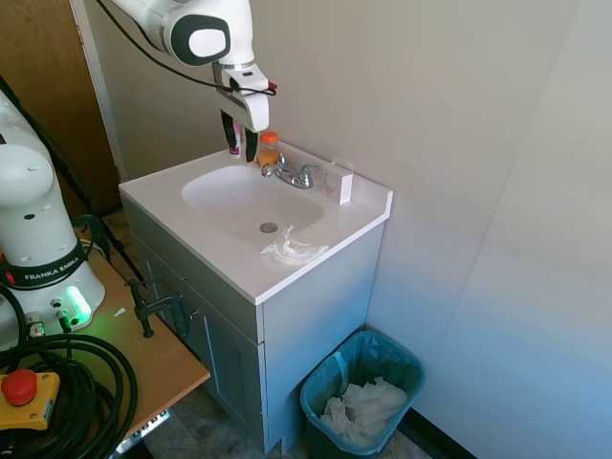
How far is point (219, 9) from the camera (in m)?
0.668
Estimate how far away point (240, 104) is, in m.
0.789
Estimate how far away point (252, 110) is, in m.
0.752
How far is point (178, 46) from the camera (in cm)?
65.2
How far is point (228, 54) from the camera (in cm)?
72.3
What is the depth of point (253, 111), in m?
0.754
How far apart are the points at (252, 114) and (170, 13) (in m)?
0.217
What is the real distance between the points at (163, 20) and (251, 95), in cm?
19.5
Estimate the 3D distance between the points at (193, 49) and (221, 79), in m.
0.106
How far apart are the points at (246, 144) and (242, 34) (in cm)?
22.5
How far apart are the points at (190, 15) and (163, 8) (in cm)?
7.7
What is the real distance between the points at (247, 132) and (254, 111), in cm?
7.6
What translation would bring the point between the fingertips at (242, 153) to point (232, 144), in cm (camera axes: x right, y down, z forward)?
-2.7, -2.5, 1.9
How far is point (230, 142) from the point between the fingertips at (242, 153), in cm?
4.4
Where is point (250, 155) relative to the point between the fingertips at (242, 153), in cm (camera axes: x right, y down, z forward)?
2.5, 1.4, -4.5
